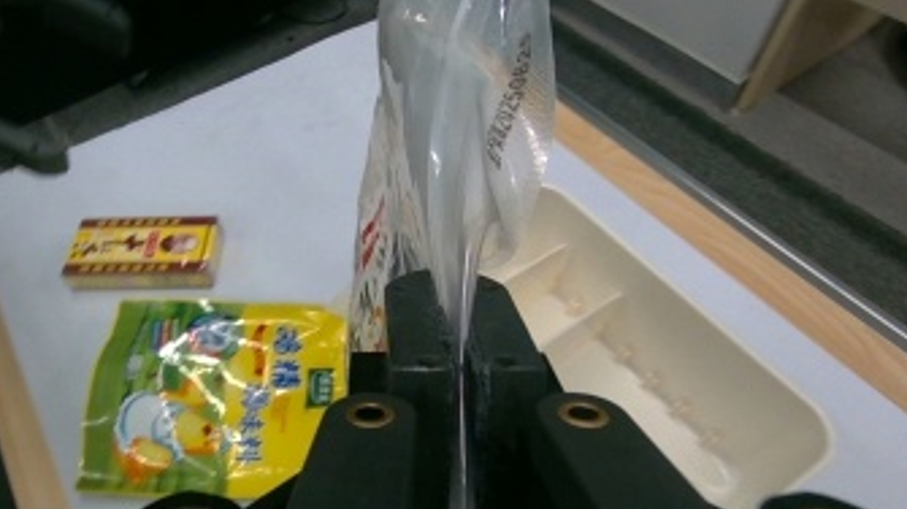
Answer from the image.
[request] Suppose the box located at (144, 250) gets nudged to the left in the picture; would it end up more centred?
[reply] No
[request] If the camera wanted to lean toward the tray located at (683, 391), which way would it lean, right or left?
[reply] Right
